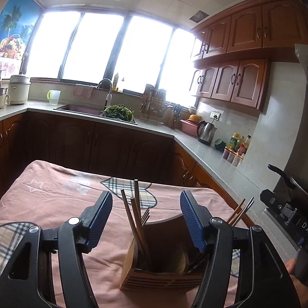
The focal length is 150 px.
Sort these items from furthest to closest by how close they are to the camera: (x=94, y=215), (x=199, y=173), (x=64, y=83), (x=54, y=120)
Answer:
1. (x=64, y=83)
2. (x=54, y=120)
3. (x=199, y=173)
4. (x=94, y=215)

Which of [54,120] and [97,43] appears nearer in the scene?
[54,120]

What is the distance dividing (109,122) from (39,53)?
1714mm

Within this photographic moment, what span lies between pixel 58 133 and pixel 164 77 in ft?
5.014

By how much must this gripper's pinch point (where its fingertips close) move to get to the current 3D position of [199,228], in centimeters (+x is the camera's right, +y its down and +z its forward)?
(3.6, 0.8, -5.3)

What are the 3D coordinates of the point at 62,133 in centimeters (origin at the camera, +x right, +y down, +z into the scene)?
(-80.2, -18.5, 110.7)

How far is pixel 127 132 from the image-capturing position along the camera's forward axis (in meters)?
1.247

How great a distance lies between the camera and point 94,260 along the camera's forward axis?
218mm

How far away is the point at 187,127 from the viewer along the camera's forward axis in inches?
65.93

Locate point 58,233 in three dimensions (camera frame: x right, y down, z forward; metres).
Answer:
(-0.051, 0.043, 0.058)

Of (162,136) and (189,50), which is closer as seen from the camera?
(162,136)

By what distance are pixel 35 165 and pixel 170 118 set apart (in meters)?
1.508

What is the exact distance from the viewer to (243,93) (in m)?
0.921

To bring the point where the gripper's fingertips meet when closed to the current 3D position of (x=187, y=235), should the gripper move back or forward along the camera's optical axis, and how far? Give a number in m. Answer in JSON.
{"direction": "forward", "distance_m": 0.065}

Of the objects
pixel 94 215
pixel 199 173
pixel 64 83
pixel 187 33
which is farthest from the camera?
pixel 187 33

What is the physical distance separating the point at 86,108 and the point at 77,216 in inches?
55.93

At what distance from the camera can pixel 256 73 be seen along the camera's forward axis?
0.769m

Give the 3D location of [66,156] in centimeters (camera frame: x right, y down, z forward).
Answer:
(-82.1, 2.6, 119.8)

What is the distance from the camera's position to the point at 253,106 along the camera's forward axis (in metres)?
0.819

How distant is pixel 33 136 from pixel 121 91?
113.2 centimetres

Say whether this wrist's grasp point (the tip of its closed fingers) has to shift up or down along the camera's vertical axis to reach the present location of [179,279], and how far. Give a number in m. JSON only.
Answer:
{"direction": "down", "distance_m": 0.147}

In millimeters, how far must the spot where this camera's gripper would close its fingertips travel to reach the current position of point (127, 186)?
395

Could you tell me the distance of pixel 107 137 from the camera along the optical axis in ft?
4.020

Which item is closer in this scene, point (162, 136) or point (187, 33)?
point (162, 136)

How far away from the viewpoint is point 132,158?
1.356 metres

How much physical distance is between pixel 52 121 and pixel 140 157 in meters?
0.890

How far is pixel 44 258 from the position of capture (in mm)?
45
